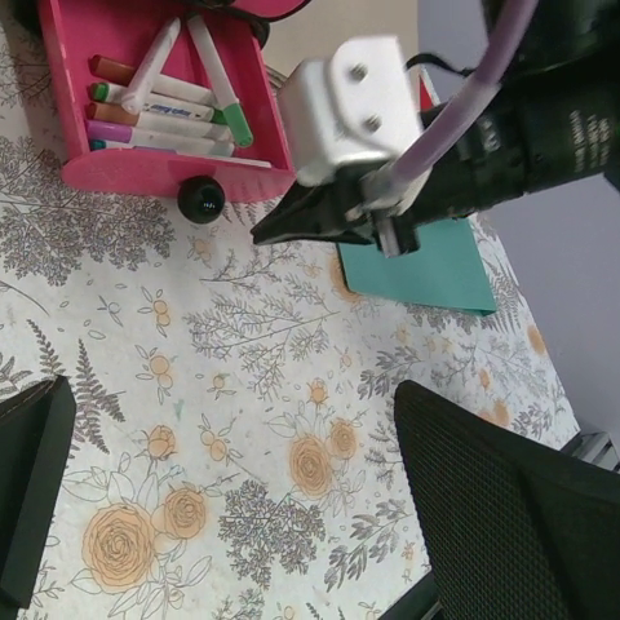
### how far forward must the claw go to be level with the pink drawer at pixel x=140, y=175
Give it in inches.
I'd say 7.4 inches.

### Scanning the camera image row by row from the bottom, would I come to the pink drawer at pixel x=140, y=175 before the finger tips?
No.

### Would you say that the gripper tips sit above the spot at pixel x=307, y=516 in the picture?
Yes.

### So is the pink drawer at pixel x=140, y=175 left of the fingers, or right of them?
Easy: left.

